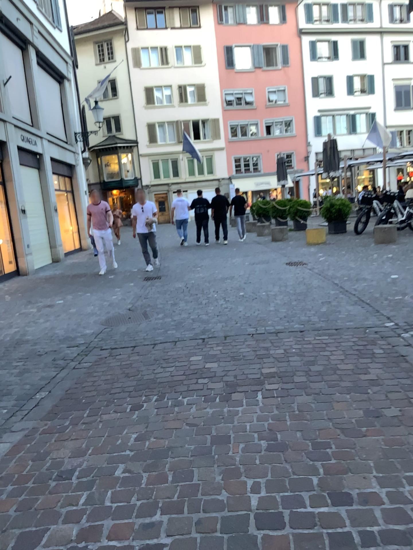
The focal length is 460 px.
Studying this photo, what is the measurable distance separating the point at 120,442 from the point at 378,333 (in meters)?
2.45

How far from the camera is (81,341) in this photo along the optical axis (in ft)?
15.5

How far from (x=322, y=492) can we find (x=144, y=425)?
1156 millimetres

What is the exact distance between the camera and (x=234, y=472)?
6.89ft

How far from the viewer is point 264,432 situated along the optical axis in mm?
2445

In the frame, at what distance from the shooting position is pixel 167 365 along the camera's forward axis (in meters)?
3.71

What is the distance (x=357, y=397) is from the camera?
275 cm

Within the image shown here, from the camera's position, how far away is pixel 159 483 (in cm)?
210

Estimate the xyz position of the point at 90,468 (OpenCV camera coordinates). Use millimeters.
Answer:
(-577, 1000, 2307)

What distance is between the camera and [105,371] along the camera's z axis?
3754 mm

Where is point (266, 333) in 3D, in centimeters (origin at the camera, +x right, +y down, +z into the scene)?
(57, 59, 426)

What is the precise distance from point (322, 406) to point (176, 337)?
79.8 inches

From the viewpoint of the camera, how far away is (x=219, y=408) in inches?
110

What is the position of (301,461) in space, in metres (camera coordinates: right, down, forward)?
(0.44, 0.89, 2.13)

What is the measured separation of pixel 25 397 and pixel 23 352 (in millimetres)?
1227

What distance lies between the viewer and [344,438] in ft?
7.55

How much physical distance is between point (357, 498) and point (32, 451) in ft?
5.72
